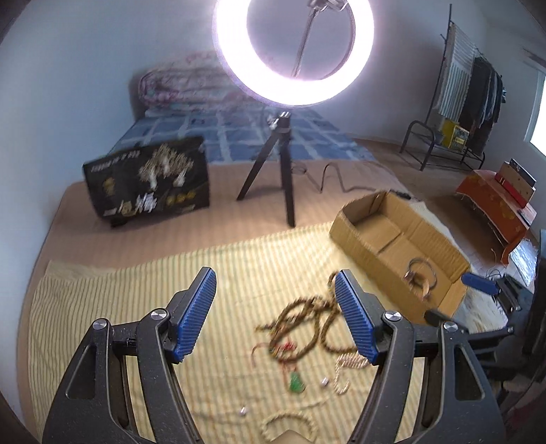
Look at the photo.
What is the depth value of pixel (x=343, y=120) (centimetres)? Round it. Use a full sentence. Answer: Relative to the camera, pixel (x=343, y=120) sits at a depth of 170 centimetres.
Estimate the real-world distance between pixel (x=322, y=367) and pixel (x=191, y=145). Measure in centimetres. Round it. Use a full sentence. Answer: Pixel (x=191, y=145) lies at a distance from pixel (x=322, y=367) of about 39 centimetres.
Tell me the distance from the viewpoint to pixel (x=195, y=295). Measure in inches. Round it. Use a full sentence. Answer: Pixel (x=195, y=295) sits 4 inches from the camera.
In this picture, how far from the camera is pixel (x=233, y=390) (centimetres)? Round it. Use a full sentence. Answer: From the viewpoint of this photo, pixel (x=233, y=390) is 19 centimetres away.
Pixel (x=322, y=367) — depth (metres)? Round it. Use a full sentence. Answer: The camera sees pixel (x=322, y=367) at a depth of 0.22 metres.
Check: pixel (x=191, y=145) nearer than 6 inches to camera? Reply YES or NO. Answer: NO.
